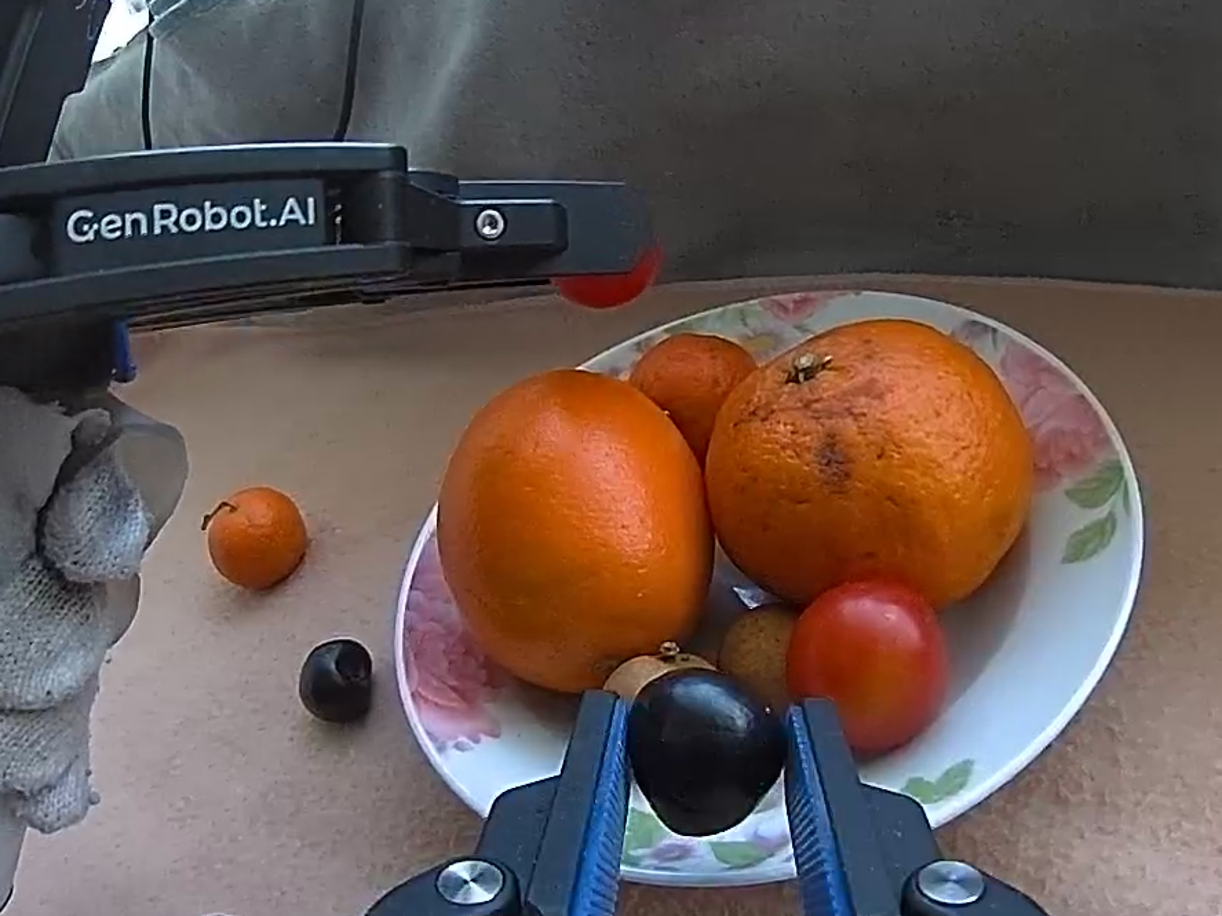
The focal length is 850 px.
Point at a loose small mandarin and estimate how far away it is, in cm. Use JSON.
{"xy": [255, 536], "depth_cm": 26.7}
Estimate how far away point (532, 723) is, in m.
0.18
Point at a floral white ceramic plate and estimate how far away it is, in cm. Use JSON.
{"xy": [1106, 519], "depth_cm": 16.7}
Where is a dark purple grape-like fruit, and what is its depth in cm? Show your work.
Pixel: (707, 754)
Edge pixels: (658, 678), (749, 815)
Apparent span = √((749 - 658)² + (815 - 678)²) = 164 px
Real span ≈ 2.4 cm
Distance = focal length · real span / apparent span = 850 · 2.4 / 164 = 12.4 cm
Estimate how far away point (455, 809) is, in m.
0.19
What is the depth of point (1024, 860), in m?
0.15
